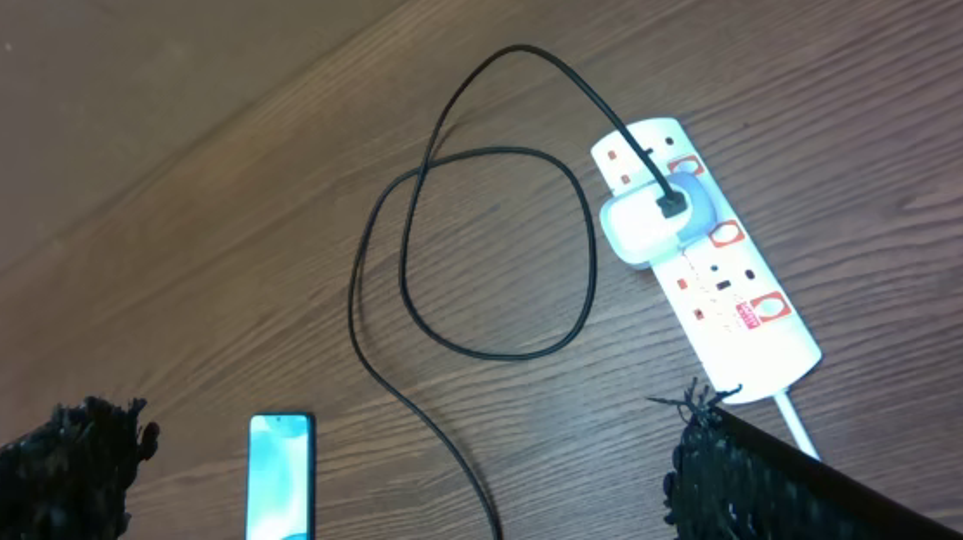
Find the left/right offset of the white plug block located at <742, 324> relative to the tips of the gripper. In m, please.
right 0.211 meters

how far till the fingertips are even with the white plug block located at <742, 324>
In m, please.
0.231 meters

